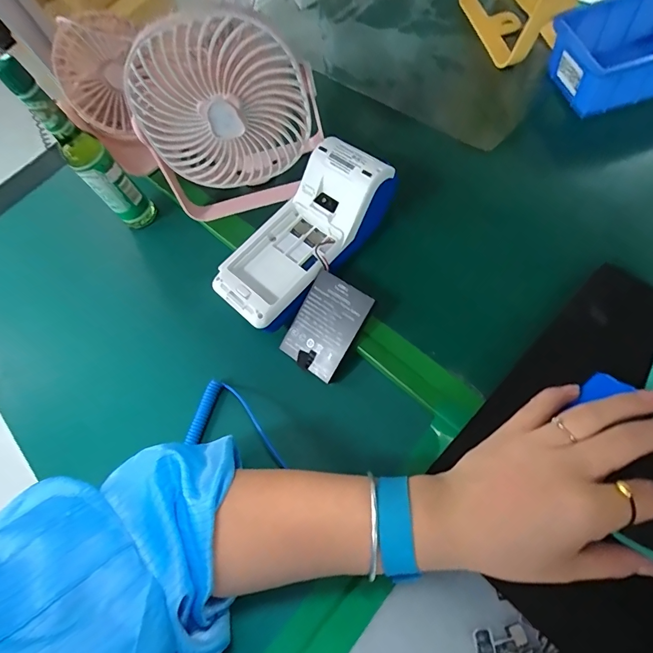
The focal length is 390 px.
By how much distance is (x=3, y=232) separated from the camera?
0.514 m

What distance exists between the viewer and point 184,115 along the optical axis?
348 mm

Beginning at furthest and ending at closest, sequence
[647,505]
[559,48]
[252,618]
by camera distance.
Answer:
1. [559,48]
2. [252,618]
3. [647,505]

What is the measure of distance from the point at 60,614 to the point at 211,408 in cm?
19.2

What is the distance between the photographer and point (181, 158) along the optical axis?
0.387 meters

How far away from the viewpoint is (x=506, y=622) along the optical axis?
10.23 inches

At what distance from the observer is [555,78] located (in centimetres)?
42.1

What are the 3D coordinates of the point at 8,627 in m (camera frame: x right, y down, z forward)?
(-0.139, 0.131, 0.172)

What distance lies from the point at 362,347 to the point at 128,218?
332mm

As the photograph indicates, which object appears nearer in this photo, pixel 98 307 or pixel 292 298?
pixel 292 298

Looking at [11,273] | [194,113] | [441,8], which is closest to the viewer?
[194,113]

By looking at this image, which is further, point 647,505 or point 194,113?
point 194,113

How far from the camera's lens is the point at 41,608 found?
18.3cm

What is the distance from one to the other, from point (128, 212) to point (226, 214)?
0.402 feet

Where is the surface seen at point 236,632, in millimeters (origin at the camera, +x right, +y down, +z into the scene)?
(-65, 223, 288)

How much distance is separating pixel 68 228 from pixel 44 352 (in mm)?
343

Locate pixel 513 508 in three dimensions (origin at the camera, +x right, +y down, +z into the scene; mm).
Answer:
(108, 105, 227)

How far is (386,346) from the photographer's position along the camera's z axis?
1.141ft

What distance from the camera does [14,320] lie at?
67.0cm

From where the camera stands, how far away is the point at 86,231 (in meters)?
0.556

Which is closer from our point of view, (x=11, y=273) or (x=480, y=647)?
(x=480, y=647)

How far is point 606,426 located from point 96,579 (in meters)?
0.295

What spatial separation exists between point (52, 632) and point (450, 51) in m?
0.618
